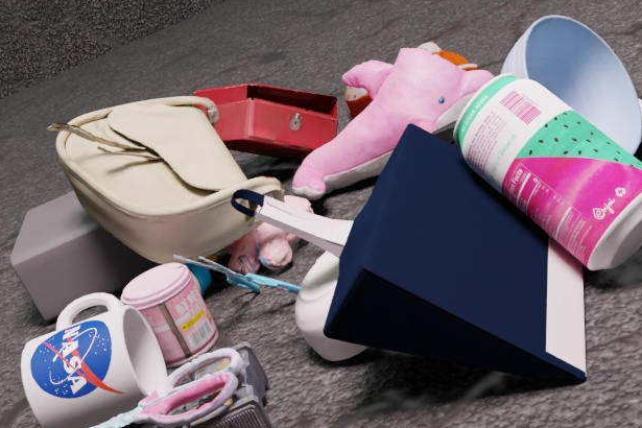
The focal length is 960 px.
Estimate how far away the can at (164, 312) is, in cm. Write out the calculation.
Edges: (147, 270), (205, 352)
Real size ≈ 9.3 cm
Apparent size = sqrt((205 - 147)^2 + (352 - 270)^2) = 100 px
Depth = focal length * real size / apparent size = 960 * 9.3 / 100 = 89.3 cm
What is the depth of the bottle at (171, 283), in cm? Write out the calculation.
Edges: (121, 292), (210, 276)
Real size ≈ 9.1 cm
Apparent size = sqrt((210 - 121)^2 + (292 - 276)^2) = 90 px
Depth = focal length * real size / apparent size = 960 * 9.1 / 90 = 97.1 cm
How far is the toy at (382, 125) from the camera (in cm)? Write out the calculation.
Edges: (300, 196), (488, 70)
Real size ≈ 25.9 cm
Apparent size = sqrt((488 - 300)^2 + (196 - 70)^2) = 226 px
Depth = focal length * real size / apparent size = 960 * 25.9 / 226 = 110.0 cm
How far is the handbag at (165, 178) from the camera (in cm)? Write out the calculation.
Edges: (107, 107), (226, 247)
Real size ≈ 18.9 cm
Apparent size = sqrt((226 - 107)^2 + (247 - 107)^2) = 184 px
Depth = focal length * real size / apparent size = 960 * 18.9 / 184 = 98.6 cm
